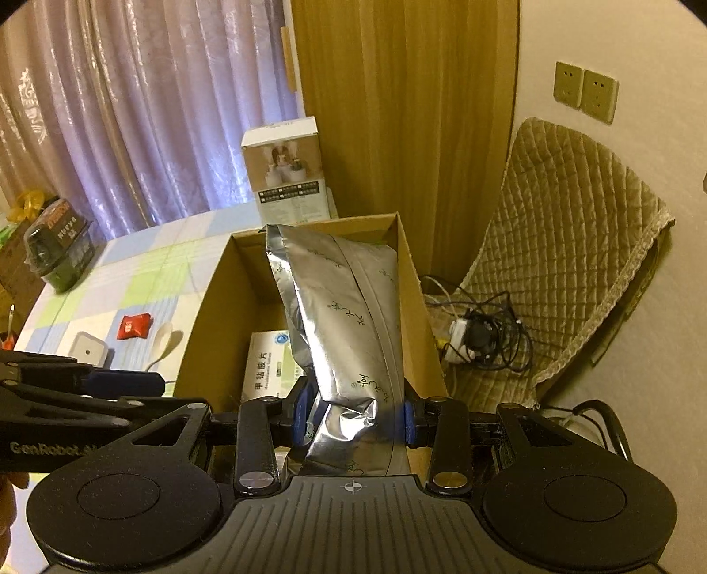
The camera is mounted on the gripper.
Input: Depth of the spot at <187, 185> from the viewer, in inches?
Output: 56.4 inches from the camera.
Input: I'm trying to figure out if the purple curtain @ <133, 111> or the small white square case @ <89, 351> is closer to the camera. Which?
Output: the small white square case
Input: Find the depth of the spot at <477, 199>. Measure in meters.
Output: It's roughly 0.833 meters from the lens.
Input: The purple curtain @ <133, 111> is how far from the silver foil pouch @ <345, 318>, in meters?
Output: 1.661 meters or so.
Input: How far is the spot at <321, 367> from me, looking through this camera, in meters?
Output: Approximately 0.105 meters.
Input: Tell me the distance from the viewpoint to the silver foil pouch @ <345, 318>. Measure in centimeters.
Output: Depth: 11.5 centimeters.
